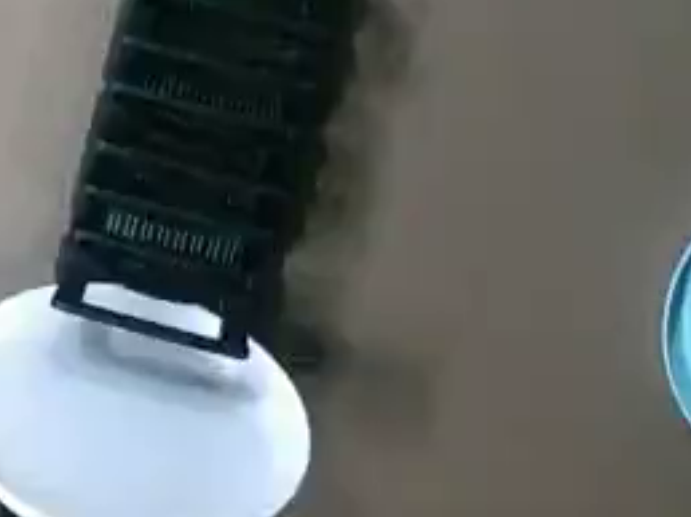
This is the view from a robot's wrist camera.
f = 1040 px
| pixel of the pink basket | No pink basket in view |
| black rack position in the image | 212,113 |
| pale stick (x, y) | Not in frame |
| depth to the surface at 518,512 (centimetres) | 65 |
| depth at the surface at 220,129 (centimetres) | 56 |
